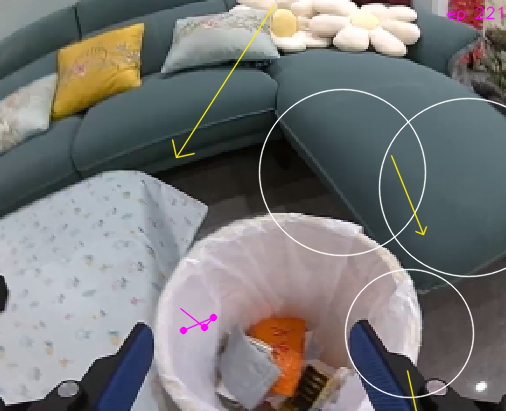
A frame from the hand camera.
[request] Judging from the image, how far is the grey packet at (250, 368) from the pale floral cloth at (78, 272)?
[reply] 10.1 inches.
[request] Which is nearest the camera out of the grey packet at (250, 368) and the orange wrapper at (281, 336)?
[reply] The grey packet.
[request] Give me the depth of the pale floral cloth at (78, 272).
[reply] 13.8 inches.
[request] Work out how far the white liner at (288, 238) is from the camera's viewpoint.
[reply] 14.0 inches.
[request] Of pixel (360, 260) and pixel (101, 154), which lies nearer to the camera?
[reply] Pixel (360, 260).
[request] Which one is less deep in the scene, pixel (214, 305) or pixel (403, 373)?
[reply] Pixel (403, 373).
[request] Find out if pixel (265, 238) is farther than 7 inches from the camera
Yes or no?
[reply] Yes.
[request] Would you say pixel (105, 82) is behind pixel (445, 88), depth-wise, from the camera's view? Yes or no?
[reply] Yes.
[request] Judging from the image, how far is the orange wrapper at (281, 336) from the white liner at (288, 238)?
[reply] 5.7 inches.
